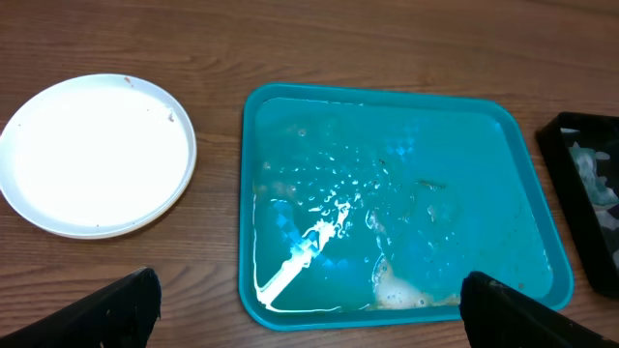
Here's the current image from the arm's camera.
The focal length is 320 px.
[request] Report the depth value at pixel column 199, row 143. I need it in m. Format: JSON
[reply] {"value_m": 0.384}
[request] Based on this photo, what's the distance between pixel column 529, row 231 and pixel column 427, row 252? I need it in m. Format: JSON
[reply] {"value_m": 0.160}
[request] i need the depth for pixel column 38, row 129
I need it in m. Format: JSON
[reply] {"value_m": 0.336}
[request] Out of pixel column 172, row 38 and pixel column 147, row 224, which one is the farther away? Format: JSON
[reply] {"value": "pixel column 172, row 38"}
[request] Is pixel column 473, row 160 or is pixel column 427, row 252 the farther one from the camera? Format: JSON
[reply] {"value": "pixel column 473, row 160"}
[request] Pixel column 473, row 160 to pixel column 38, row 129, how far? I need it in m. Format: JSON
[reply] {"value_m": 0.543}
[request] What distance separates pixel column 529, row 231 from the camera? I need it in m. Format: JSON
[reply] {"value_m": 0.422}
